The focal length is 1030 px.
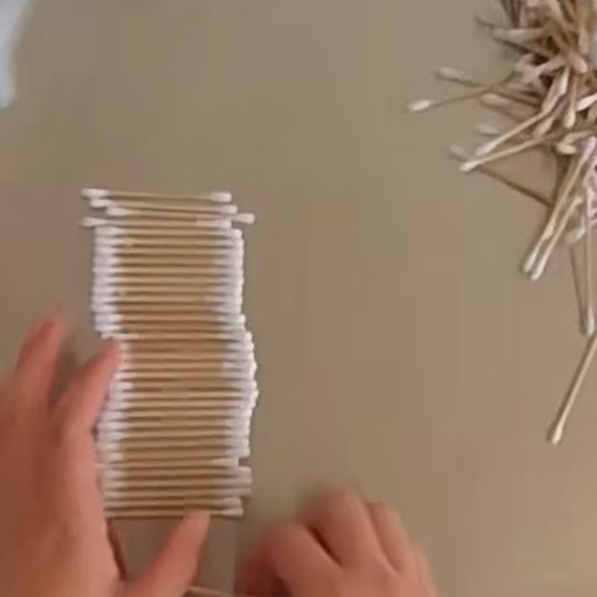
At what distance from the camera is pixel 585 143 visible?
0.52 metres

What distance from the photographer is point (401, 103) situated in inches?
20.78

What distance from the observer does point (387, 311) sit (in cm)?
51.9

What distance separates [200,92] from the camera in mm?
519

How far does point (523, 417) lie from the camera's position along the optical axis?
505mm

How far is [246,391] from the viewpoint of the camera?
1.595 ft

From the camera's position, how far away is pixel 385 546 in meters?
0.44

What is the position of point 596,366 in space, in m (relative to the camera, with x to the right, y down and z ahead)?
(0.143, 0.034, 0.513)

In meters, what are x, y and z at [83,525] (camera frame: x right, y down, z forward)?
(-0.088, 0.093, 0.409)

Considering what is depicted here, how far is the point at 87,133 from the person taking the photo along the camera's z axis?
50.1 centimetres

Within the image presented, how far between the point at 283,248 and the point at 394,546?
162 mm

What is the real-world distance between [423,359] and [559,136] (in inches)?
4.93

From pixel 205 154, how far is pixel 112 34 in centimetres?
7.4

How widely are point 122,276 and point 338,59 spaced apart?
0.510 ft

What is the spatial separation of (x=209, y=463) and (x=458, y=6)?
0.862ft

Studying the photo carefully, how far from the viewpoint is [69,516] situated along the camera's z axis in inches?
15.96

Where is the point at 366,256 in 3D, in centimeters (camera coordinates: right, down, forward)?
(3.3, -2.0, 52.1)
